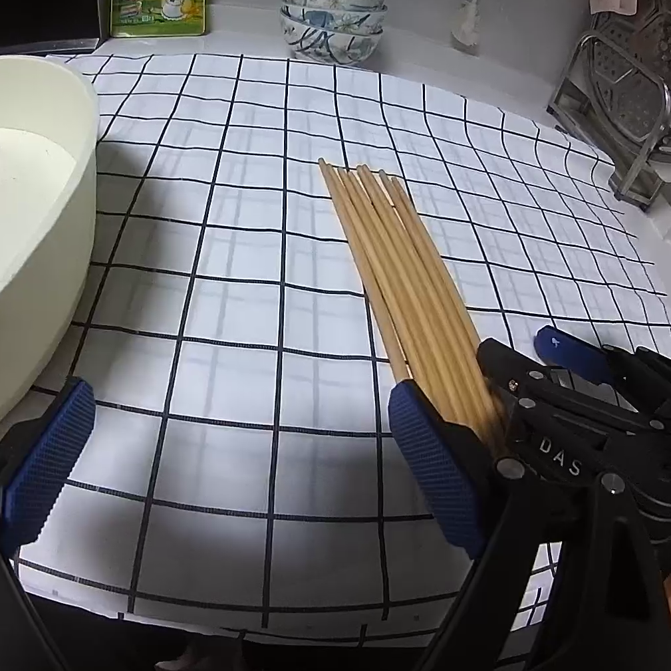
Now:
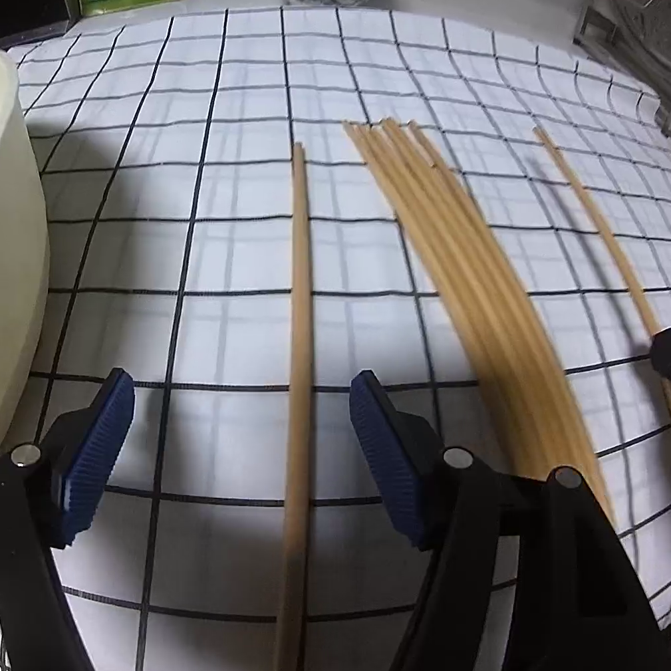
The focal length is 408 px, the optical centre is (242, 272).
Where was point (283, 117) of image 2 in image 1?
[280, 156]
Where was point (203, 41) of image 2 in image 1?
[220, 80]
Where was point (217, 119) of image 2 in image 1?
[227, 151]
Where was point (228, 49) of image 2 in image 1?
[240, 91]
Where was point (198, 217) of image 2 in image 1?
[209, 223]
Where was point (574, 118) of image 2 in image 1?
[527, 178]
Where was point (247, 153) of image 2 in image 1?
[249, 180]
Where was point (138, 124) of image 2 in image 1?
[163, 144]
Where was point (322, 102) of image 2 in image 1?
[312, 148]
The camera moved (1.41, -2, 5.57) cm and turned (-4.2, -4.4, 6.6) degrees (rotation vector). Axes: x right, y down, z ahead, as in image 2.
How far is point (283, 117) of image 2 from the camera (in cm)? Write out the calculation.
In image 1: (280, 156)
Lens distortion: too large to triangulate
Depth by eye ≈ 22.5 cm
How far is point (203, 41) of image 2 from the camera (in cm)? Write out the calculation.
In image 1: (220, 80)
Lens distortion: too large to triangulate
Depth by eye ≈ 28.5 cm
